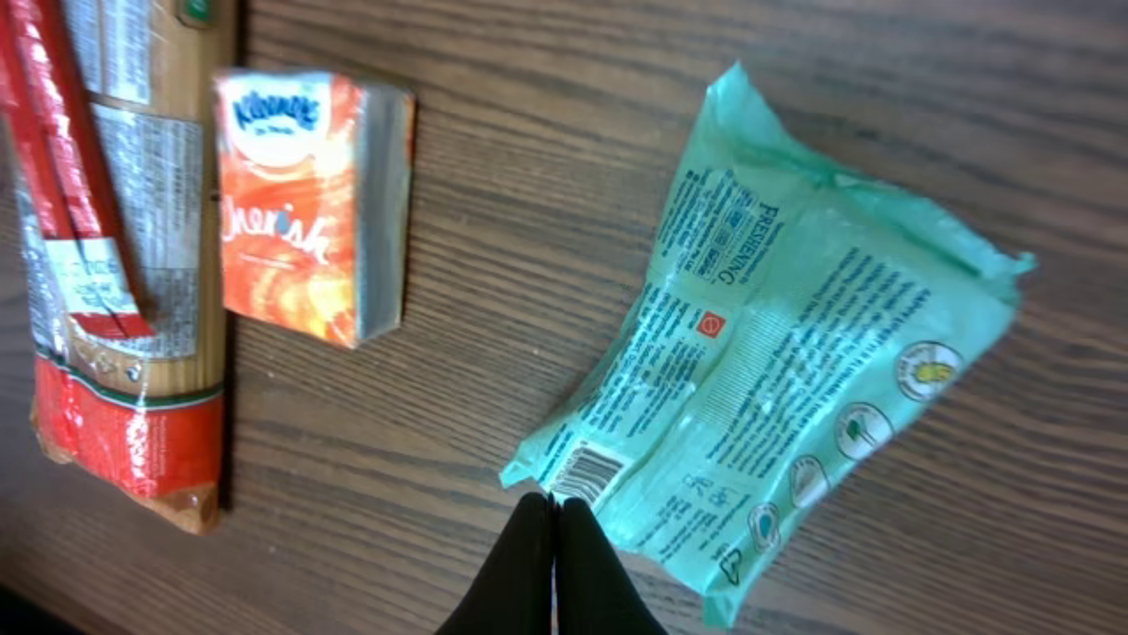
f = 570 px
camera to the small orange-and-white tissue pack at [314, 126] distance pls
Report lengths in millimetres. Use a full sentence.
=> Seen from the camera, the small orange-and-white tissue pack at [314, 126] lies at a depth of 151 mm.
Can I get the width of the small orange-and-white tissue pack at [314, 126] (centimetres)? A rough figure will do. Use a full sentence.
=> The real-world width of the small orange-and-white tissue pack at [314, 126] is close to 5 cm.
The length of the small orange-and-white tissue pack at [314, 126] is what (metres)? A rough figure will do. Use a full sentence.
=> Physically, the small orange-and-white tissue pack at [314, 126] is about 0.07 m in length.
